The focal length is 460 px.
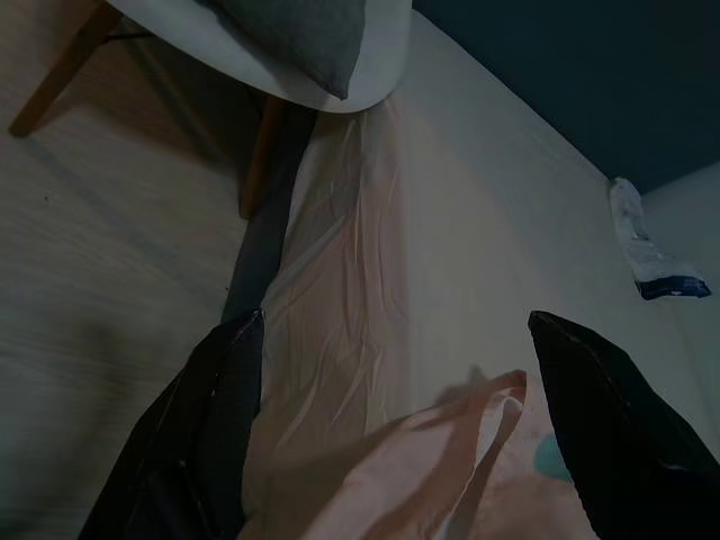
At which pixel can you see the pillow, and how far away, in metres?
(304, 32), 0.456 metres

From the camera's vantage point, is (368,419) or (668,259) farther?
(668,259)

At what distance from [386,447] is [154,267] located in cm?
57.5

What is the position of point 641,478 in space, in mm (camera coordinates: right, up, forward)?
(43, -34, 72)

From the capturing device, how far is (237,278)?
32.11 inches

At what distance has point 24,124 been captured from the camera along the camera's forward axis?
0.681 m

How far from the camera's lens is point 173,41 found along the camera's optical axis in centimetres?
47.8

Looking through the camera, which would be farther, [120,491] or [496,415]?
[496,415]

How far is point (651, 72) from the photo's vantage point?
921 mm

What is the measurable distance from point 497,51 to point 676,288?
640mm

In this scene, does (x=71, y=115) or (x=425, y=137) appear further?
(x=71, y=115)

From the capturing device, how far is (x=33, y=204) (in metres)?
0.687

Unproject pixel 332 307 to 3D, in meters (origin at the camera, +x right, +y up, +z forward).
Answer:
(-0.043, -0.051, 0.503)

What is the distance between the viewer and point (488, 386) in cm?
41.4

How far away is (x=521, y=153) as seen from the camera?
33.67 inches

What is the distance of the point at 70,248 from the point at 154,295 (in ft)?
0.474

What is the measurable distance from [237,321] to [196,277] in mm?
764

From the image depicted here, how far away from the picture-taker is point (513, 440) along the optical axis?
37.3cm
